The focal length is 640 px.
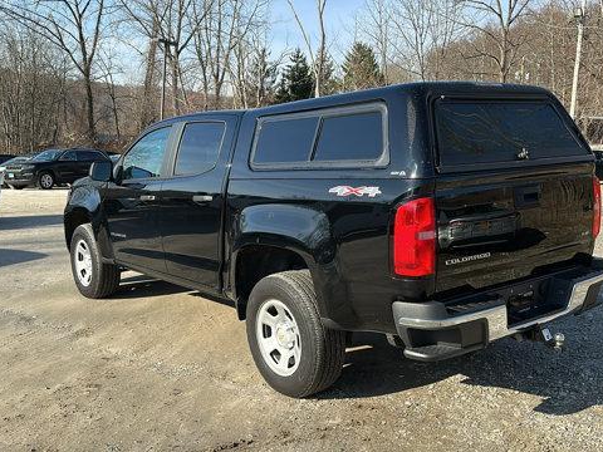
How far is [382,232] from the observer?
3.40 m

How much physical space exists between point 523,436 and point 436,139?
1.71 meters

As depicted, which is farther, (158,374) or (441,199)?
(158,374)

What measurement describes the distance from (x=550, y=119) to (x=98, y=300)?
4.82 meters

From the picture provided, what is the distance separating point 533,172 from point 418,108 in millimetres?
879

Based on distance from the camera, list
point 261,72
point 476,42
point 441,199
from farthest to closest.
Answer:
point 261,72, point 476,42, point 441,199

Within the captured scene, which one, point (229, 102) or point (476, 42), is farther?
point (229, 102)

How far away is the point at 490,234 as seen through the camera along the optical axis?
355 centimetres

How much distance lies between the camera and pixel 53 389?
14.5 feet

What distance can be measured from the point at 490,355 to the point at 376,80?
1649 inches

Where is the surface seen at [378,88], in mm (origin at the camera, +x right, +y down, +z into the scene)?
(441, -784, 3619)

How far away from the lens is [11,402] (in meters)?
4.23

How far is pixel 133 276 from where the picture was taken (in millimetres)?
7776

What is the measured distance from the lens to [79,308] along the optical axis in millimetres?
6479

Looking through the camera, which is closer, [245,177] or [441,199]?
[441,199]

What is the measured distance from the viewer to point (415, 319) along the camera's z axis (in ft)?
10.8

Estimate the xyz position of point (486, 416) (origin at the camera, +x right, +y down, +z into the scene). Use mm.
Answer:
(1107, 1137, 3782)

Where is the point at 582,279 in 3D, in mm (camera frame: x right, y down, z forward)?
(1754, 333, 3943)

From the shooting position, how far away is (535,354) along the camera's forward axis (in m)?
4.70

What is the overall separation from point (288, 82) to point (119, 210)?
45272 millimetres

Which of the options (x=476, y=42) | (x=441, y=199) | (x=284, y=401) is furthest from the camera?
(x=476, y=42)

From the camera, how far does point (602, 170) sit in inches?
883

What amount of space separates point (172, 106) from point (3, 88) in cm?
1355
